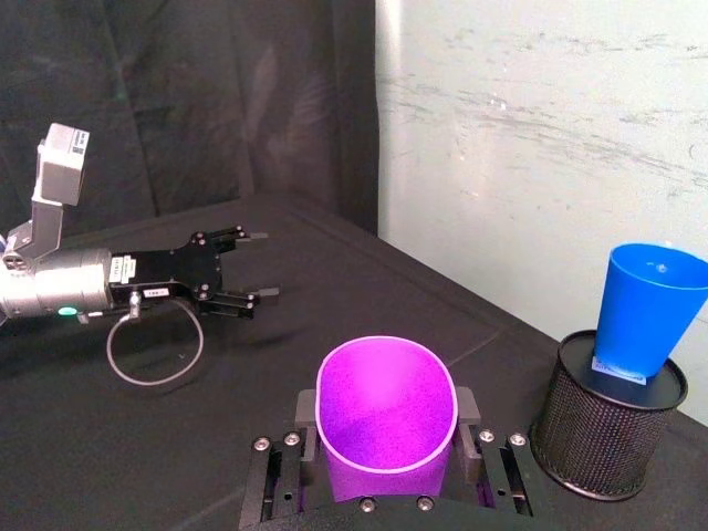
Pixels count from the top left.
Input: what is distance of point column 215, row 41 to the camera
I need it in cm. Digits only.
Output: 72.9
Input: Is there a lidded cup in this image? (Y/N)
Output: N.
